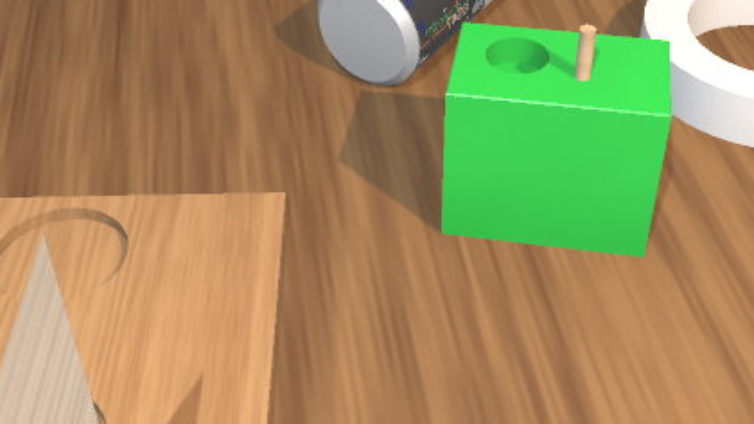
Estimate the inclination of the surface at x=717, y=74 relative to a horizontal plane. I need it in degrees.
1

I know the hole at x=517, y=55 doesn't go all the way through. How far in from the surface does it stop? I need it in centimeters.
1.1

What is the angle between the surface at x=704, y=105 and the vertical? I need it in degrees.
0

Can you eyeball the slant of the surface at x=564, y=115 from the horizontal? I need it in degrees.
89

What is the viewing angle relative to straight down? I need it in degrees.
47

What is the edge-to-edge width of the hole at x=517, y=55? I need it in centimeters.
2.3

